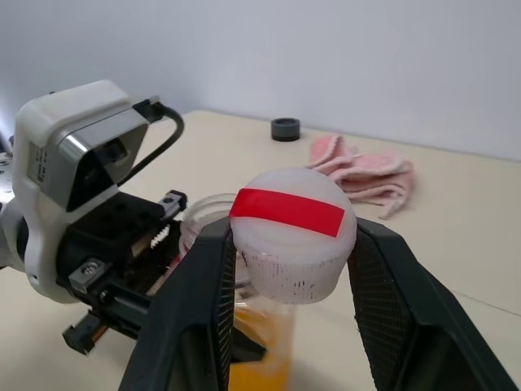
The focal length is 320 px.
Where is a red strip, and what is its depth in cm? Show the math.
Location: (290, 209)
Edges: (235, 200), (341, 221)
Size in the image = sqrt((341 - 235)**2 + (221 - 200)**2) = 108 px
Physical size ~ 3.0 cm
Distance from the camera = focal length * physical size / size in the image = 320 * 3.0 / 108 = 8.9 cm
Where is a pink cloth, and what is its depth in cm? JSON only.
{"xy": [380, 179], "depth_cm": 45.2}
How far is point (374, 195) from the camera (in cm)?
45.2
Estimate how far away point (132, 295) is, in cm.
14.0
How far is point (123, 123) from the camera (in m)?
0.130
